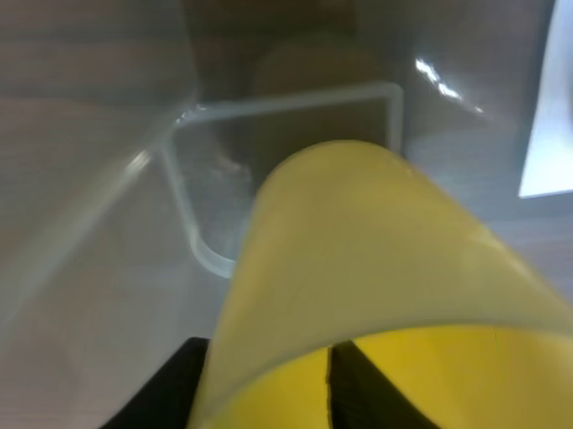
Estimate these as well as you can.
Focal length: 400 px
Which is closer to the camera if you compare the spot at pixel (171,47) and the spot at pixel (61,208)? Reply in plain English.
The spot at pixel (171,47) is closest.
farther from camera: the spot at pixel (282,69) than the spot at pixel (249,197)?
no
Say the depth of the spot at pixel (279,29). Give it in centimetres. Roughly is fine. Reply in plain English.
Roughly 11 centimetres from the viewpoint.
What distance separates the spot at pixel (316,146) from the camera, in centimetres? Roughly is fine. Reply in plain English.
The spot at pixel (316,146) sits about 14 centimetres away.
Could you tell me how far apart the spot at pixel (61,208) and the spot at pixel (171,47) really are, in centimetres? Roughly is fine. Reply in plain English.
It comes to 8 centimetres.
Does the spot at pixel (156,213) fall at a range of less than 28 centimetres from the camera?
yes
